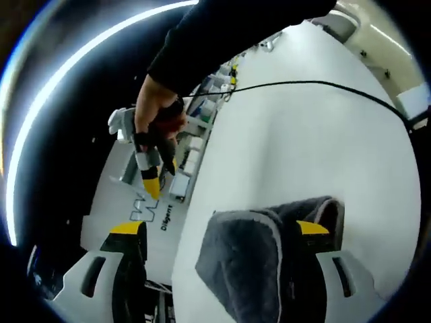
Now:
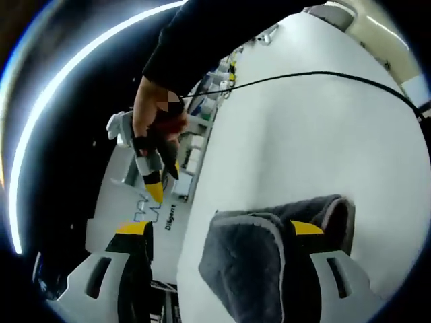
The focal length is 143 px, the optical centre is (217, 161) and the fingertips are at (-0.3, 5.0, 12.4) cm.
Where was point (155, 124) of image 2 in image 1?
[156, 122]
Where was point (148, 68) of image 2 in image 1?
[153, 67]
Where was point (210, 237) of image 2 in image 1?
[208, 237]
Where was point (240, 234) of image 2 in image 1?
[241, 229]
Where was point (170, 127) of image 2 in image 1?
[170, 126]
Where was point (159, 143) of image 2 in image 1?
[159, 141]
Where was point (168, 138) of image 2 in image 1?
[167, 136]
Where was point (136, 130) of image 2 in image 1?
[137, 126]
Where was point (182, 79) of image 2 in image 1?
[187, 80]
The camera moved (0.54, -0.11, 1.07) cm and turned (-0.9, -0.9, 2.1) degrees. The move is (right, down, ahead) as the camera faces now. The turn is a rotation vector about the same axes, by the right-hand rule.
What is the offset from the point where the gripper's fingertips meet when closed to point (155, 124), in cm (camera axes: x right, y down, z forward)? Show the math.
In image 1: (156, 122)
Lens distortion: small
With the camera's turn undone = (156, 122) rotated by (0.9, 0.9, -2.1) degrees = (157, 122)
Disparity in x = 157 - 155 = 2 px, too small to triangulate
Estimated depth: about 23.7 cm
Right of the camera: about -11.3 cm
Down from the camera: about -6.7 cm
Offset = (right, down, depth) - fingertips = (-11.3, -6.7, 23.7) - (-0.3, 5.0, 12.4) = (-11.0, -11.7, 11.3) cm
Between the fingers? no
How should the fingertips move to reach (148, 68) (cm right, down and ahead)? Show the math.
In image 1: (153, 67)
Lens distortion: too large to triangulate
Estimated depth: about 15.1 cm
Right of the camera: about -9.7 cm
Down from the camera: about -12.9 cm
Offset = (right, down, depth) - fingertips = (-9.7, -12.9, 15.1) - (-0.3, 5.0, 12.4) = (-9.4, -17.9, 2.7) cm
Between the fingers? no
